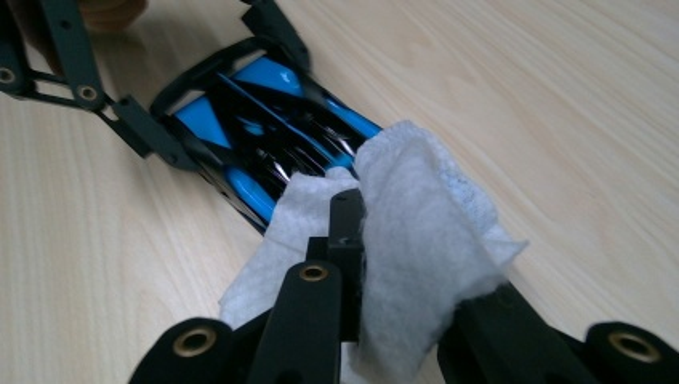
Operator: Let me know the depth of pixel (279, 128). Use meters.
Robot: About 0.143 meters.
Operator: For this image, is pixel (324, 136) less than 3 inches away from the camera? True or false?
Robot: false
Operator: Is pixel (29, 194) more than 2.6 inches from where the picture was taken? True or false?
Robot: true
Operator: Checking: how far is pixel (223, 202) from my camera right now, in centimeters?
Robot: The camera is 15.8 centimeters from pixel (223, 202).
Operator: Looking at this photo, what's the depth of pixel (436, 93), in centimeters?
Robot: It's roughly 18.9 centimeters from the lens.
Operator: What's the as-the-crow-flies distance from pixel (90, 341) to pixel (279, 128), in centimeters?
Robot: That's roughly 10.7 centimeters.
